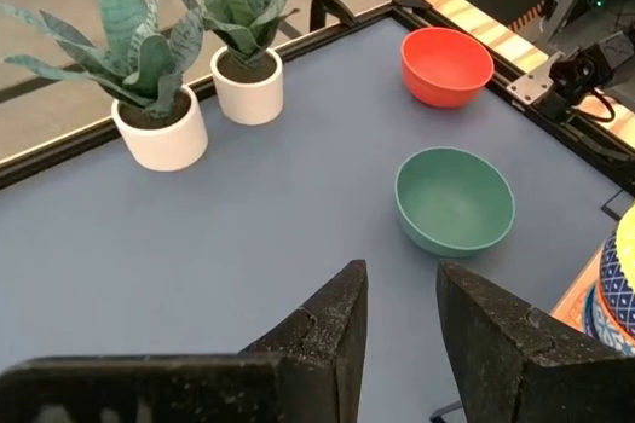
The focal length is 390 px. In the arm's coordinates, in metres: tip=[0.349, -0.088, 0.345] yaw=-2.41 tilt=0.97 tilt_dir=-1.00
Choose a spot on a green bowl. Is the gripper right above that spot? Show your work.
Green bowl: at (454, 202)
Going straight down, the gripper lands at: (298, 421)
Error right in the image ≈ 0.184 m
Error up in the image ≈ 0.270 m
Image right, in the arm's axes = (cos(yaw), sin(yaw)) = (cos(-2.41), sin(-2.41)) = (-0.744, -0.668)
Image up, in the arm's axes = (-sin(yaw), cos(yaw)) = (0.668, -0.744)
Move = error right × image right + error up × image up = 0.184 × (-0.744, -0.668) + 0.270 × (0.668, -0.744) = (0.043, -0.324) m
Goal = tip + move = (0.349, -0.088) + (0.043, -0.324) = (0.392, -0.412) m
Distance to move = √(0.043² + (-0.324)²) = 0.327 m
Lined up (within 0.02 m)? 0.327 ≥ 0.02, so no
